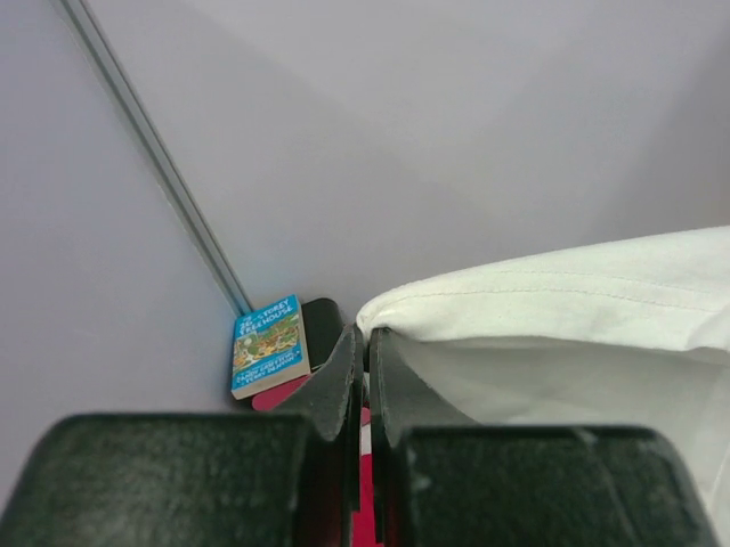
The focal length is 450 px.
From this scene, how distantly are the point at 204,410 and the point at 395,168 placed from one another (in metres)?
0.50

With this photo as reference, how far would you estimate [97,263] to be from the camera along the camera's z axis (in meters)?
0.53

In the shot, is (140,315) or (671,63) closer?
(140,315)

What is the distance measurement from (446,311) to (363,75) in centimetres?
63.7

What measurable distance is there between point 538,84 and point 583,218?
28.0 cm

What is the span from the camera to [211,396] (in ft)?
2.32

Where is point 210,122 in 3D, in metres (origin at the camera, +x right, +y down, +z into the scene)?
(-0.257, -0.244, 0.710)

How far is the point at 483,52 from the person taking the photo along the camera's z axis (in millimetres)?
682

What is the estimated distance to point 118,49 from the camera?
644 mm

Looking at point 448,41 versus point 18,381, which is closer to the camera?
point 18,381

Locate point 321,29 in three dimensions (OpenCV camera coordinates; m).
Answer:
(-0.074, -0.360, 0.650)

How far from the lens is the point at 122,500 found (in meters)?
0.03

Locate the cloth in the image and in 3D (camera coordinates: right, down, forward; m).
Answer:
(548, 296), at (0.055, 0.007, 0.139)

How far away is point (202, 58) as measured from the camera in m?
0.66

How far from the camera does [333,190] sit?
789 millimetres

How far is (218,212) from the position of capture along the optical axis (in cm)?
79.5

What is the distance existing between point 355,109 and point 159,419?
73.5cm

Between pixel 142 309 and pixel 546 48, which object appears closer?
pixel 142 309
